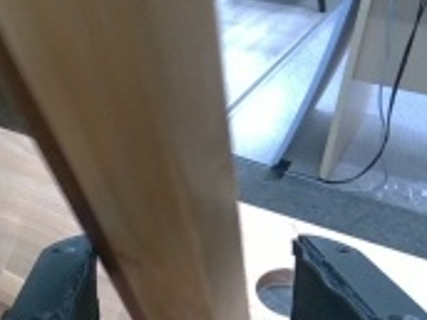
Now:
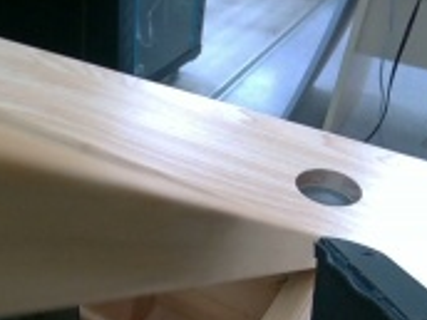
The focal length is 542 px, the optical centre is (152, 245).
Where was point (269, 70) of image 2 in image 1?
[270, 93]
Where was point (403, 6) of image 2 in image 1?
[399, 33]
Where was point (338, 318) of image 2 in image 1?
on the gripper
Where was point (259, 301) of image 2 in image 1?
out of view
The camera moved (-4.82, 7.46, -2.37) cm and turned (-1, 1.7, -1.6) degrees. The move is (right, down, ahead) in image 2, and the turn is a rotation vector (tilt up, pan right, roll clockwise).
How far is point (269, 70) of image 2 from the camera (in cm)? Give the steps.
Same point in image 1: (270, 93)
Lens distortion: small
Corrected for the turn = (270, 93) rotated by (1, -1.7, 1.6) degrees = (258, 87)
Parallax in y = 87 - 70 = 17 px
Pixels from centre = 87 - 245 = -158 px
Depth = (focal length × move down - pixels from centre × move ahead) / parallax = (542 × 7.46 - (-158) × (-2.37)) / 17 = (4043.32 - 374.46) / 17 = 3668.86 / 17 = 215.8 cm
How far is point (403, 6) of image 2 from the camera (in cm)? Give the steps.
Same point in image 1: (399, 33)
Lens distortion: small
Corrected for the turn = (399, 33) rotated by (1, -1.7, 1.6) degrees = (387, 32)
Parallax in y = 32 - 6 = 26 px
Pixels from centre = 32 - 245 = -213 px
Depth = (focal length × move down - pixels from centre × move ahead) / parallax = (542 × 7.46 - (-213) × (-2.37)) / 26 = (4043.32 - 504.81) / 26 = 3538.51 / 26 = 136.1 cm
